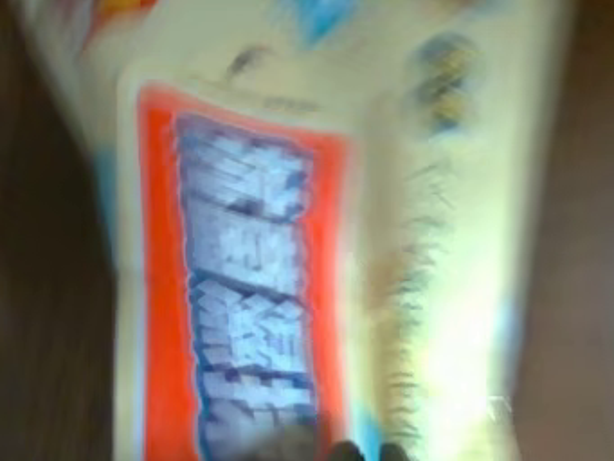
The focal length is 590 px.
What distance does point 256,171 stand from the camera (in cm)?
14.7

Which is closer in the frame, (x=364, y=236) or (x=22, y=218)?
(x=364, y=236)

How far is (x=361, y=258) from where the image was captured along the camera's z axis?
0.474 feet

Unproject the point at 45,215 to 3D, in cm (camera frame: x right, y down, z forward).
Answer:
(-7.1, -0.4, 16.9)

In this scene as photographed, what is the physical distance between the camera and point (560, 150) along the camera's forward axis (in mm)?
145

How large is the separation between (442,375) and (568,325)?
1.42 inches

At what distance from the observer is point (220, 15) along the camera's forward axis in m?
0.152

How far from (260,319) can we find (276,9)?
7.7 centimetres

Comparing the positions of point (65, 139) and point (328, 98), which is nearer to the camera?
point (328, 98)

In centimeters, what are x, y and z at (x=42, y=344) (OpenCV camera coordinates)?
(-7.3, 3.2, 17.0)

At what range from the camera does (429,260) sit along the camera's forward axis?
0.143 metres

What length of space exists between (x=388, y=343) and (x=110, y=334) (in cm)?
7.8

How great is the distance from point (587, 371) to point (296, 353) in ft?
0.249

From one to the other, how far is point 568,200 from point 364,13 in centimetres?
7.0

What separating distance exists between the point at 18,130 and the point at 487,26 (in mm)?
128

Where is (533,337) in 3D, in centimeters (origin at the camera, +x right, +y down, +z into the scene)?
(5.9, 2.8, 14.6)

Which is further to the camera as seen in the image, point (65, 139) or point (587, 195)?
point (65, 139)

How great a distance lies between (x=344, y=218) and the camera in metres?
0.145

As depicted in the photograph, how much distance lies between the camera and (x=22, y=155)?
0.170 m

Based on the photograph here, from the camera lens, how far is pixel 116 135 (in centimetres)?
15.8

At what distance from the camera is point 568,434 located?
0.145 m
